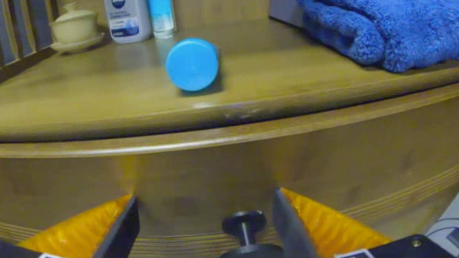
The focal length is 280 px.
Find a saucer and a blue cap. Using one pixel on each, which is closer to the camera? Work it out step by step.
Saucer: pixel (67, 47), depth ≈ 38.6 cm
Blue cap: pixel (191, 64), depth ≈ 16.4 cm
Comparison: 16.4 < 38.6
Answer: blue cap
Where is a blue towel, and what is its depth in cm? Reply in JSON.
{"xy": [402, 22], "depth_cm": 14.6}
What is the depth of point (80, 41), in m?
0.394
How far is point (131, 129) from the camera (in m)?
0.150
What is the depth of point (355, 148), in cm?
13.7
